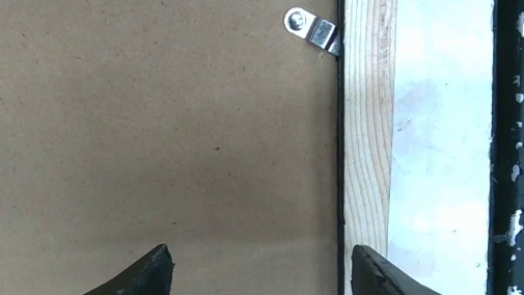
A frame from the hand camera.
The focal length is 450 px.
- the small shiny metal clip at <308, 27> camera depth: 0.148 meters
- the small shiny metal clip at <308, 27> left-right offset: Right 0.015 meters
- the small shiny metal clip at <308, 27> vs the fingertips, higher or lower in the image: Higher
